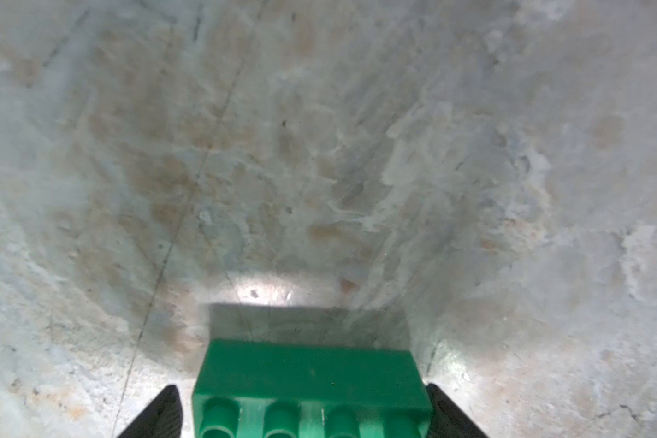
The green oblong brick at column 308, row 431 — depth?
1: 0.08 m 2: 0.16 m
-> 1
